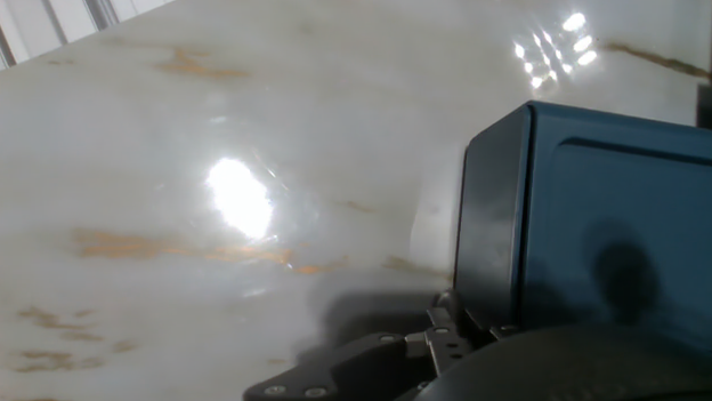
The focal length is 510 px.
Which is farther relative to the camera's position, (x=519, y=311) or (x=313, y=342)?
(x=313, y=342)

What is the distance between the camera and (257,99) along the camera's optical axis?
10.45 inches

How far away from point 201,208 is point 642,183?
199 millimetres

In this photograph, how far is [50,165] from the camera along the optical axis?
0.249m

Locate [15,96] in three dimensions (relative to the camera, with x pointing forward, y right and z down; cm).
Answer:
(25.0, -16.2, -4.9)

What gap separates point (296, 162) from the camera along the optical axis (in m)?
0.265

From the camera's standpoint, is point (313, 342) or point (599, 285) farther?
point (313, 342)

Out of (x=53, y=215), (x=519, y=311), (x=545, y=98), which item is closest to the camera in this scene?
(x=519, y=311)

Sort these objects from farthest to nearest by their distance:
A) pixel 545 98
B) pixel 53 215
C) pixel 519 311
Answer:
pixel 545 98 > pixel 53 215 > pixel 519 311

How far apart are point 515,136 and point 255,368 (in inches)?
6.40

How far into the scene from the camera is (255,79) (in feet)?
0.873

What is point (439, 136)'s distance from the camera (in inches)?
10.92

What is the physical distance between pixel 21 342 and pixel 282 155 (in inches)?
5.80

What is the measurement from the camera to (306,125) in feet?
0.878

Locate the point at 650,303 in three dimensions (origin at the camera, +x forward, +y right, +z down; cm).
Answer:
(20.5, 11.8, 4.1)

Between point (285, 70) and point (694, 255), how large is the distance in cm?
20.6

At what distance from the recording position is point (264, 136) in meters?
0.264

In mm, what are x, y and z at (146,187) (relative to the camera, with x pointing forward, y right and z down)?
(254, -102, -6)

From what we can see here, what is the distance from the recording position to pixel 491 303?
0.649 ft

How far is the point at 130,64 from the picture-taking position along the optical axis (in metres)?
0.258

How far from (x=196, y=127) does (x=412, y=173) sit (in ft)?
0.368

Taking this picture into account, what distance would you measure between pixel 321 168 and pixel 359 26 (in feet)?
0.261

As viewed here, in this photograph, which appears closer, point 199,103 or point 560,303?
point 560,303
